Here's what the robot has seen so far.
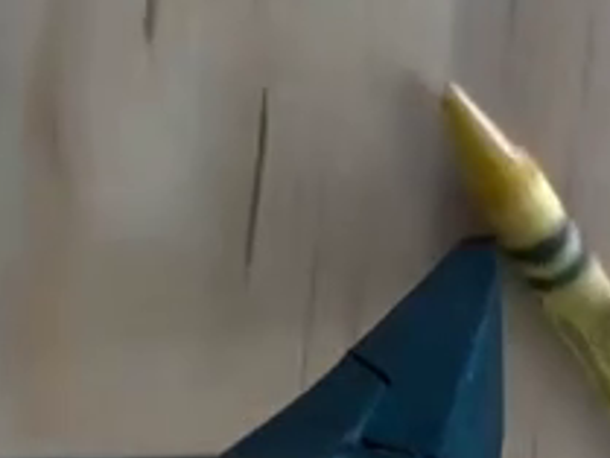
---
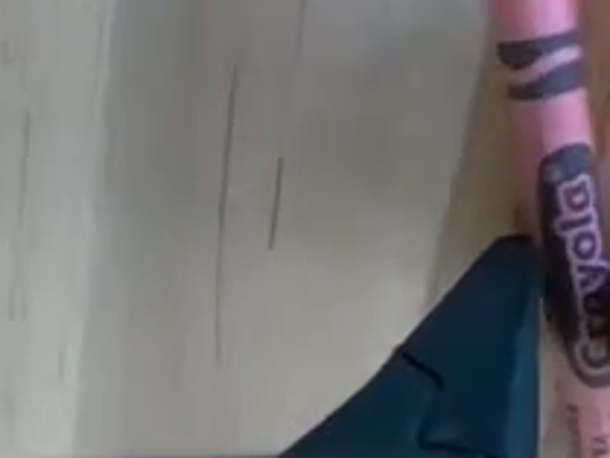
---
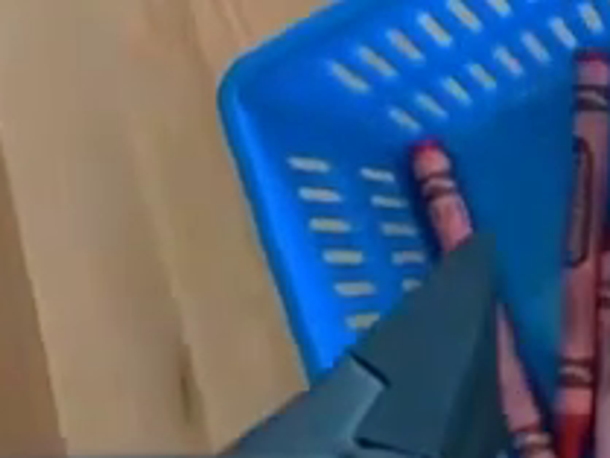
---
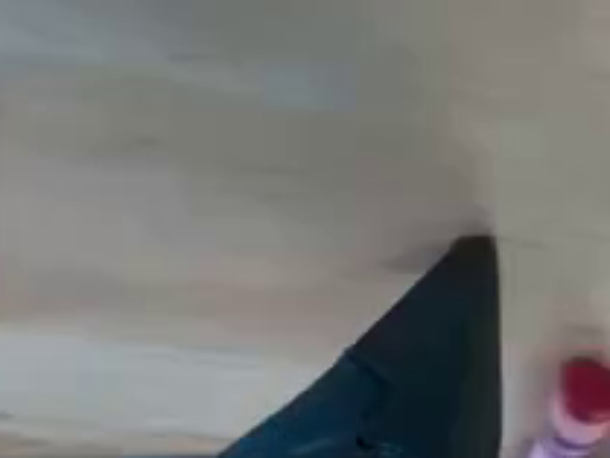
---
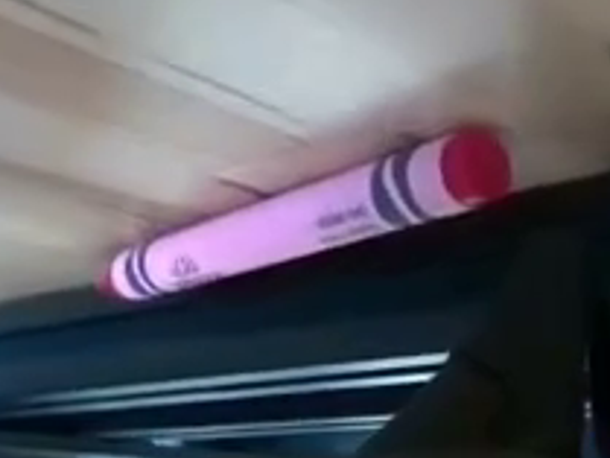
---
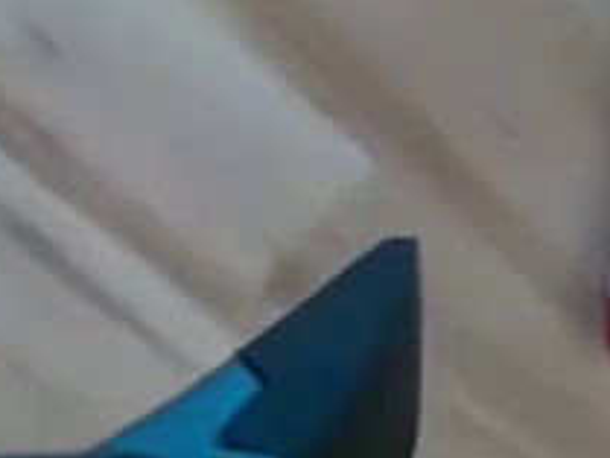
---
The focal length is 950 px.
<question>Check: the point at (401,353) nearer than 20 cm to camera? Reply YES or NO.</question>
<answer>YES.</answer>
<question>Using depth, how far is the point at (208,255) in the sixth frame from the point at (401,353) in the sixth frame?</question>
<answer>That's roughly 9.8 cm.</answer>
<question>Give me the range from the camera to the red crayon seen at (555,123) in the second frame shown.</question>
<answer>10.1 cm from the camera.</answer>
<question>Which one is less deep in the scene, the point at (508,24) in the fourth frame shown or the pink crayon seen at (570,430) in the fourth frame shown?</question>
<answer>That would be the point at (508,24) in the fourth frame shown.</answer>
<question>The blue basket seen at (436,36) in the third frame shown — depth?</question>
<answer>About 19.4 cm.</answer>
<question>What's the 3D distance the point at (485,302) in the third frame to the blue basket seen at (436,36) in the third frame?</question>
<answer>roughly 11.7 cm</answer>
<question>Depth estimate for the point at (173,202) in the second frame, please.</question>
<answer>12.6 cm from the camera.</answer>
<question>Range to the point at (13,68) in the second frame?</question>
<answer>Approximately 12.6 cm.</answer>
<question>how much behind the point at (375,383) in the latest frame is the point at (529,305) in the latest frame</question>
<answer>Looks like 9.3 cm.</answer>
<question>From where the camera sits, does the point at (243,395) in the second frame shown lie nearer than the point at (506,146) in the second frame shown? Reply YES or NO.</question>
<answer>NO.</answer>
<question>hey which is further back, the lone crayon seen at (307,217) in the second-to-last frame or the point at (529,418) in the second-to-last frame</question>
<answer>The lone crayon seen at (307,217) in the second-to-last frame, it's more distant.</answer>
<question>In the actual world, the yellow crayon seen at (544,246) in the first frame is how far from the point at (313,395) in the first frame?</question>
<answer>Roughly 4.8 cm in a straight line.</answer>
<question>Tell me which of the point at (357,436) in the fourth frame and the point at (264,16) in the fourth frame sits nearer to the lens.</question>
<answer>Pretty sure it's the point at (357,436) in the fourth frame.</answer>
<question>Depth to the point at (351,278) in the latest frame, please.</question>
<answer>Depth: 9.4 cm.</answer>
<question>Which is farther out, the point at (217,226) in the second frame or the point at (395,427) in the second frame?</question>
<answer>That would be the point at (217,226) in the second frame.</answer>
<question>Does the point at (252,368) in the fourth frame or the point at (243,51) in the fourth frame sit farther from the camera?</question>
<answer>I'd go with the point at (252,368) in the fourth frame.</answer>
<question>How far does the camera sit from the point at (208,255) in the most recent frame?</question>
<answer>Approximately 18.4 cm.</answer>
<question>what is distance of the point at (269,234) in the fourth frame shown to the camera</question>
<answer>Estimated at 11.0 cm.</answer>
